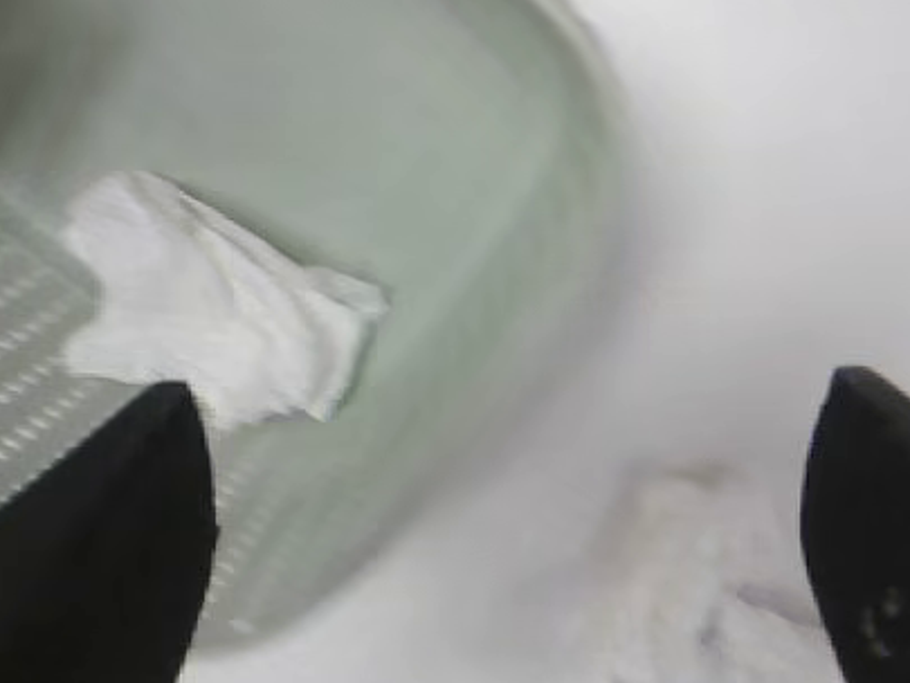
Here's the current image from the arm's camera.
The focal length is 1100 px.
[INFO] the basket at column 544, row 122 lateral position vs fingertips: 11 mm right
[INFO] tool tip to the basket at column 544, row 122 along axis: 170 mm
